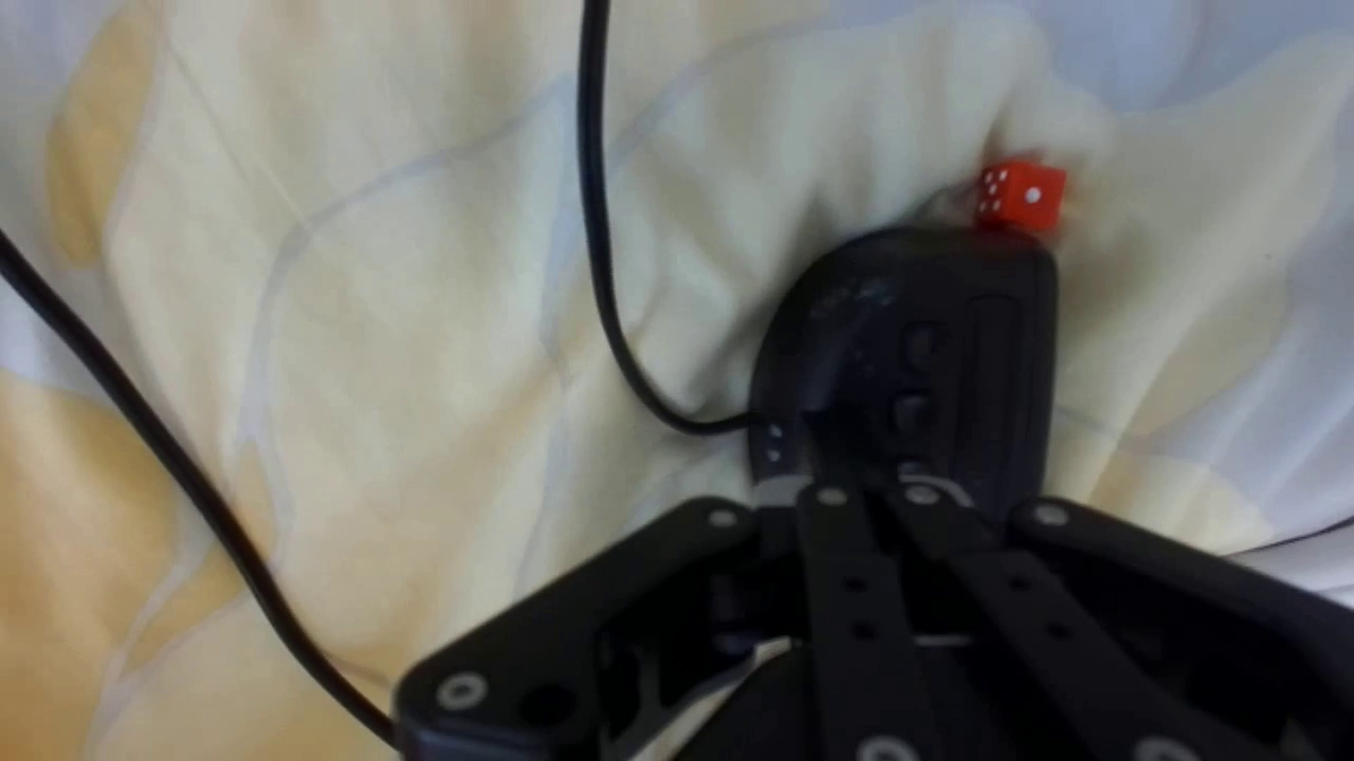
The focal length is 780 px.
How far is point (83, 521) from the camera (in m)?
0.18
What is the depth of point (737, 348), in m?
0.19
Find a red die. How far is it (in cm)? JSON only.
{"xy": [1018, 183], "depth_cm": 19.0}
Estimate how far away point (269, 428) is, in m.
0.18
